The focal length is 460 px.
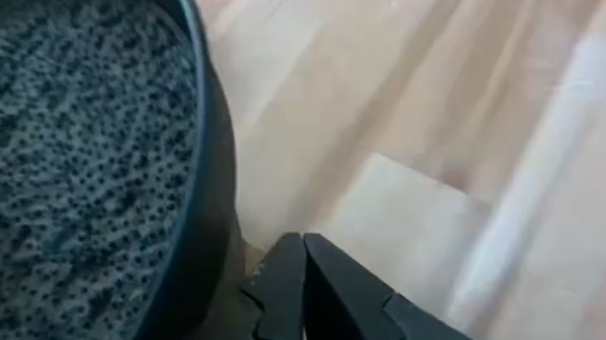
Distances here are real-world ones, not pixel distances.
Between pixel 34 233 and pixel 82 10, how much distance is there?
8.0cm

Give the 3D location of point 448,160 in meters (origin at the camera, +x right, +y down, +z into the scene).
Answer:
(0.048, -0.003, 0.156)

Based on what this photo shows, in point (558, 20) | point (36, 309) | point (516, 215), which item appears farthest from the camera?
point (558, 20)

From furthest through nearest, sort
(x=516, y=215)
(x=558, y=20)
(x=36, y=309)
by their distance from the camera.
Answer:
(x=558, y=20)
(x=516, y=215)
(x=36, y=309)

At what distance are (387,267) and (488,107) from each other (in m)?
0.065

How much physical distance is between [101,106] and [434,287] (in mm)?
121

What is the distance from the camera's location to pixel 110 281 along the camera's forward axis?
0.410 feet

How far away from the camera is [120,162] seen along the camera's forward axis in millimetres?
140

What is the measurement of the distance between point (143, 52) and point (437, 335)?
0.129m

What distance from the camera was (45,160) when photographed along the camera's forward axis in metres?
0.143

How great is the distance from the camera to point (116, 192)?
0.136m

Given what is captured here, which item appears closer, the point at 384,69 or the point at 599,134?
the point at 599,134

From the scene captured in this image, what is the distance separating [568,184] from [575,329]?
44mm

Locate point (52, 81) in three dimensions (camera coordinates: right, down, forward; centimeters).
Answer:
(-8.7, -3.1, 15.3)

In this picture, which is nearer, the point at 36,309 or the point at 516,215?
the point at 36,309

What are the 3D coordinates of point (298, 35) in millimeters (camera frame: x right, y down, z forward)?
(-2, -54, 184)

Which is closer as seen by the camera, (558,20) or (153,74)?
(153,74)

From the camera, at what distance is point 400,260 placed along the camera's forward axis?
0.475ft

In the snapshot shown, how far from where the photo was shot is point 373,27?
181 millimetres

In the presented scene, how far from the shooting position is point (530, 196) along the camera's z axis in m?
0.147

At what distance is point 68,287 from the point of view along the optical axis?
12.7cm

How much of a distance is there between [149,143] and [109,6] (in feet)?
0.178

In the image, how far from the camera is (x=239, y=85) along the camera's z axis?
0.588 feet
